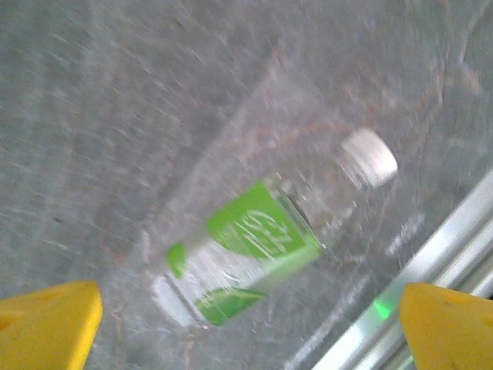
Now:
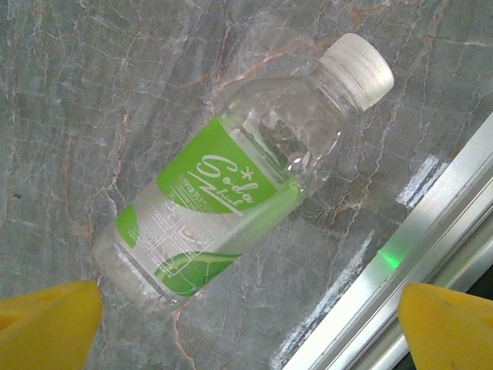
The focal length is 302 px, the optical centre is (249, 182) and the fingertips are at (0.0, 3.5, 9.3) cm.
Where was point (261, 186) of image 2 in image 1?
[293, 240]
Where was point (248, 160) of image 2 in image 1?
[284, 218]
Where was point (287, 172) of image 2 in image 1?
[314, 230]
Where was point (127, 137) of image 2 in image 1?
[169, 181]
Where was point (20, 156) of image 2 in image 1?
[67, 186]
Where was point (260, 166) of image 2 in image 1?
[294, 223]
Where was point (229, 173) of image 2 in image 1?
[269, 227]
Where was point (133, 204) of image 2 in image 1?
[183, 243]
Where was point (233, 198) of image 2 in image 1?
[270, 246]
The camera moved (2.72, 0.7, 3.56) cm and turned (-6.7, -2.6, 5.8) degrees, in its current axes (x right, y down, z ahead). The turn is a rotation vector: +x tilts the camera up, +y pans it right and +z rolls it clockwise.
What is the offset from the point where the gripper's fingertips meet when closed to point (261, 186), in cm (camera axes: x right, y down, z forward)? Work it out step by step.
Match in image 1: (293, 240)
Lens distortion: small
With the camera's turn undone = (293, 240) rotated by (6.7, 2.6, -5.8) degrees = (310, 199)
Disparity in x = 310 − 261 = 49 px
Pixels from centre = 310 − 249 = 61 px
Depth = (focal length × move right − pixels from centre × move ahead) ÷ disparity = (302 × 2.72 − 61 × 3.56) ÷ 49 = (821.44 − 217.16) ÷ 49 = 604.28 ÷ 49 = 12.3 cm
Right of the camera = (x − centre x) × depth ÷ focal length = (261 − 249) × 12.3 ÷ 302 = 0.5 cm
Down from the camera = (y − centre y) × depth ÷ focal length = (186 − 182) × 12.3 ÷ 302 = 0.2 cm
Offset = (right, down, depth) − fingertips = (0.5, 0.2, 12.3) − (0.0, 3.5, 9.3) = (0.5, -3.3, 3.0) cm
Between the fingers? no
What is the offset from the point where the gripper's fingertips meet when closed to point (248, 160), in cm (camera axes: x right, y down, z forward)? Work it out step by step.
Match in image 1: (284, 218)
Lens distortion: small
With the camera's turn undone = (284, 218) rotated by (6.7, 2.6, -5.8) degrees = (299, 178)
Disparity in x = 299 − 248 = 51 px
Pixels from centre = 299 − 249 = 50 px
Depth = (focal length × move right − pixels from centre × move ahead) ÷ disparity = (302 × 2.72 − 50 × 3.56) ÷ 51 = (821.44 − 178) ÷ 51 = 643.44 ÷ 51 = 12.6 cm
Right of the camera = (x − centre x) × depth ÷ focal length = (248 − 249) × 12.6 ÷ 302 = 0.0 cm
Down from the camera = (y − centre y) × depth ÷ focal length = (160 − 182) × 12.6 ÷ 302 = -0.9 cm
Offset = (right, down, depth) − fingertips = (0.0, -0.9, 12.6) − (0.0, 3.5, 9.3) = (0.0, -4.4, 3.3) cm
Between the fingers? no
